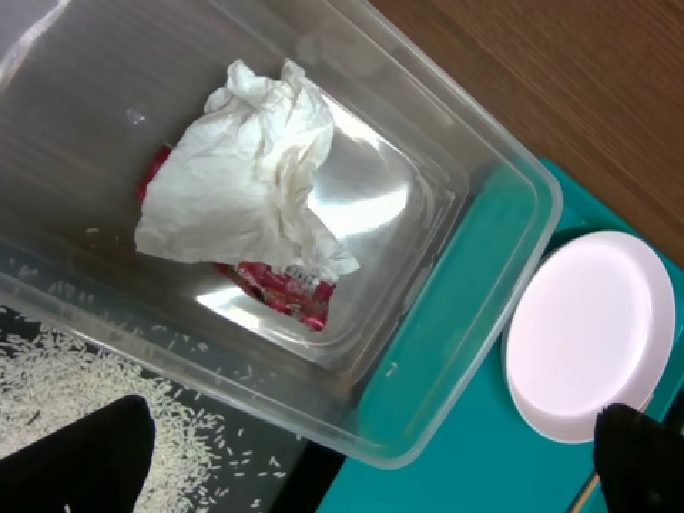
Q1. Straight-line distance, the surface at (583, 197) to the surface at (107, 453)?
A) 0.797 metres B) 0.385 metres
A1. B

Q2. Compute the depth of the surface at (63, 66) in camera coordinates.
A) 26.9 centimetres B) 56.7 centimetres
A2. A

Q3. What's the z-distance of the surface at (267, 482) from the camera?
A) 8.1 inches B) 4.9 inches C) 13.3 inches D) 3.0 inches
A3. C

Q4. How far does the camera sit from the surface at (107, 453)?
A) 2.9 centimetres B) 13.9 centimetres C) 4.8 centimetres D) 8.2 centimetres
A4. D

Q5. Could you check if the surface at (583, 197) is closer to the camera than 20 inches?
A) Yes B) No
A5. A

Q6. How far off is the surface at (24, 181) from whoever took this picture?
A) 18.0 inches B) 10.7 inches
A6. B

